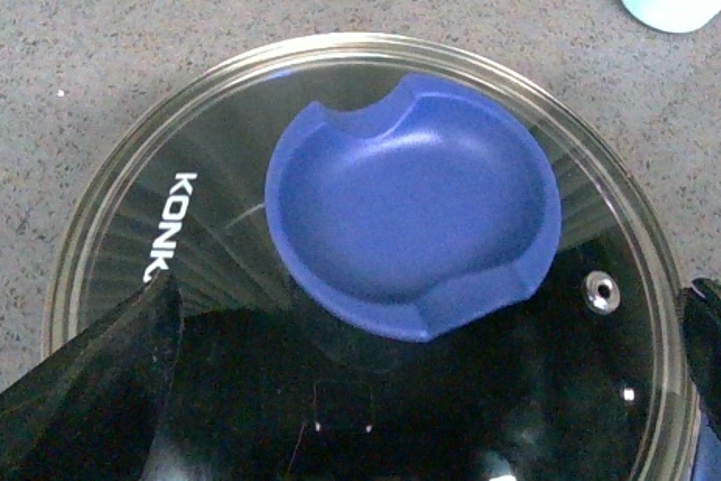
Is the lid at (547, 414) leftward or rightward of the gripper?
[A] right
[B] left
A
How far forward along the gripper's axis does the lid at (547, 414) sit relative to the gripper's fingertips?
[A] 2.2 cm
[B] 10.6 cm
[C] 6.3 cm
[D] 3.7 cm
A
